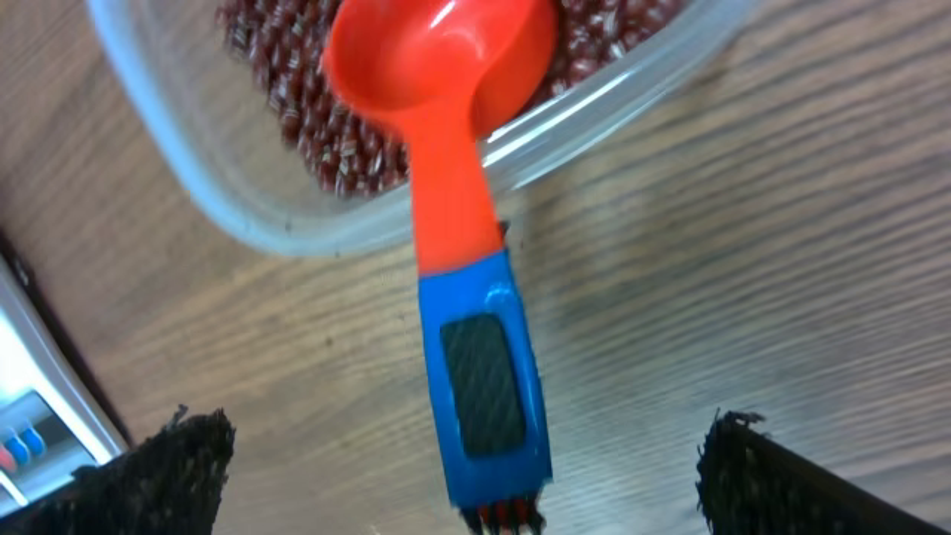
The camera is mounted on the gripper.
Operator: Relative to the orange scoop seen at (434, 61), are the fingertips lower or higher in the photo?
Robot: lower
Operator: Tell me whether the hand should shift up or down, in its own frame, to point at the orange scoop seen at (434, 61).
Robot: up
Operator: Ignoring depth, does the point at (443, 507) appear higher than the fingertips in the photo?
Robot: no
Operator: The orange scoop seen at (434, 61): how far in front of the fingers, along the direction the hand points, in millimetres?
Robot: approx. 87 mm
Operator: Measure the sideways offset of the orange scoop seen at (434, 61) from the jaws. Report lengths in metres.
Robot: 0.012 m to the left
